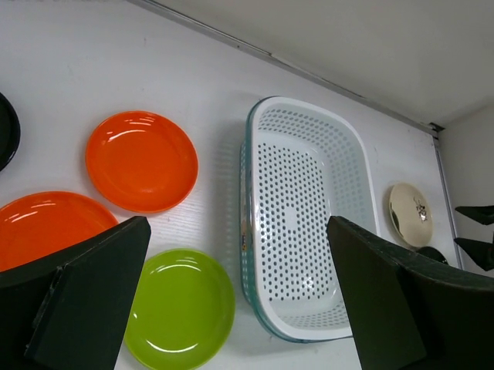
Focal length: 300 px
Would a person carrying the orange plate at (141, 158) over to the black plate at (9, 121) have to move it toward the right or the left side of the photo?
left
Versus the lime green plate at (182, 312), is the black plate at (9, 121) further right or further left in the image?
left
Please say whether the orange plate at (141, 158) is narrow enough for gripper fingers that open to 20 centimeters. Answer yes or no.
yes
